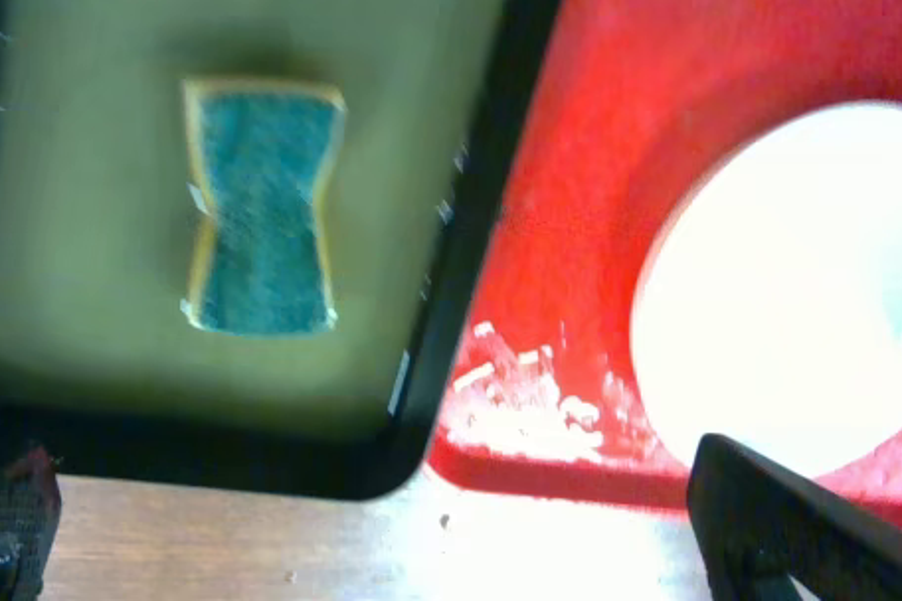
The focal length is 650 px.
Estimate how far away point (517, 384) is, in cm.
30.3
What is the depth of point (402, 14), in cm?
24.5
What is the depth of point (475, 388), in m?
0.30
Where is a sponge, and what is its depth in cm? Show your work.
Pixel: (264, 123)
Edge pixels: (263, 80), (263, 335)
Apparent size = 335 - 80 = 255 px
Actual size ~ 9.1 cm
Depth = focal length * actual size / apparent size = 650 * 9.1 / 255 = 23.2 cm
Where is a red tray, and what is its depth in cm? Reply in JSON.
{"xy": [774, 4], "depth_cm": 27.4}
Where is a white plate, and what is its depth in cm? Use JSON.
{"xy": [821, 252], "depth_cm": 31.1}
